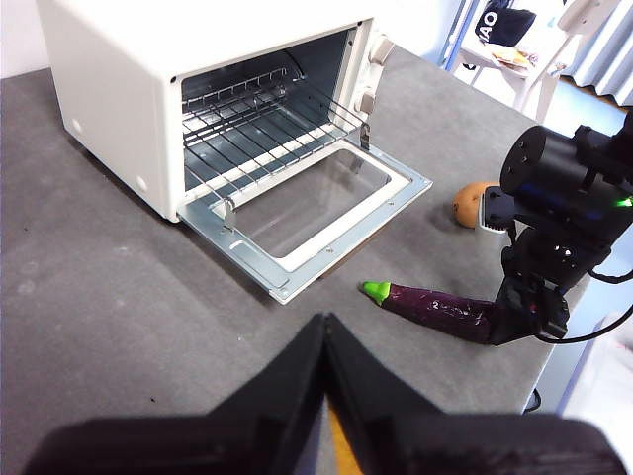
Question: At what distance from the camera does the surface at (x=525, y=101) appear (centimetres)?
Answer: 188.0 centimetres.

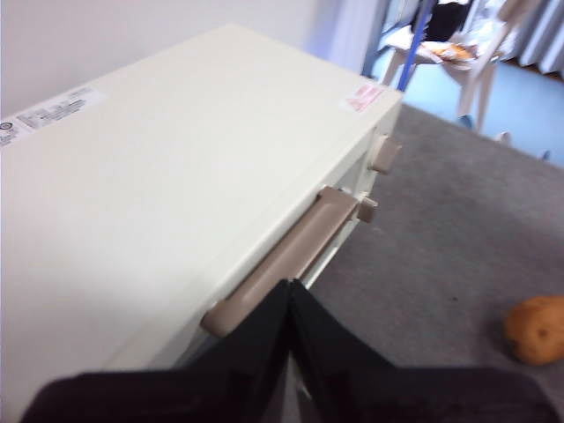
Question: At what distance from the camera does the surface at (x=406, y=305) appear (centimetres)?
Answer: 44.7 centimetres.

